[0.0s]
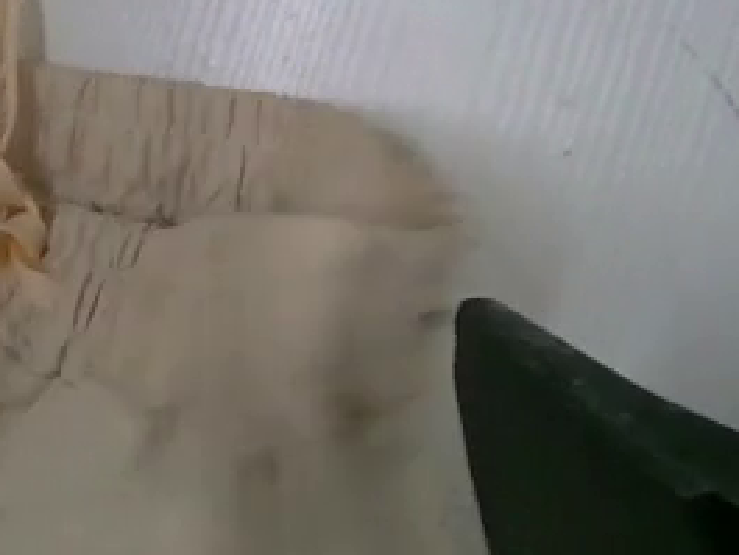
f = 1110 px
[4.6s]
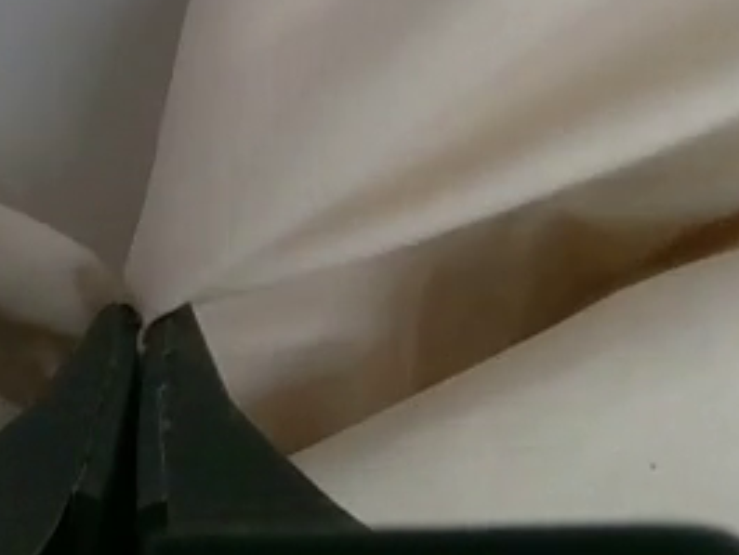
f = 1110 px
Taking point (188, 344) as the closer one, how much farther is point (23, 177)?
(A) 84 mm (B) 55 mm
A
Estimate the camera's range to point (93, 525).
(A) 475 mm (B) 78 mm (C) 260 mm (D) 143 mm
B
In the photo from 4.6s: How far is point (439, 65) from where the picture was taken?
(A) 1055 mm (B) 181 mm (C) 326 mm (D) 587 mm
B
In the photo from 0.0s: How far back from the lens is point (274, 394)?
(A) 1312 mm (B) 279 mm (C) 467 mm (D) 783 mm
B
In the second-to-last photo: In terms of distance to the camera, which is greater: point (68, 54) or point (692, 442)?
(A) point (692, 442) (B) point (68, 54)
B
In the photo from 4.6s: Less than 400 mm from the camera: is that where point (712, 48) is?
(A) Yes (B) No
A
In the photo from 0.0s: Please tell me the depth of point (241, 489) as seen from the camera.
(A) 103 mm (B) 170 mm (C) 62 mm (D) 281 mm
D
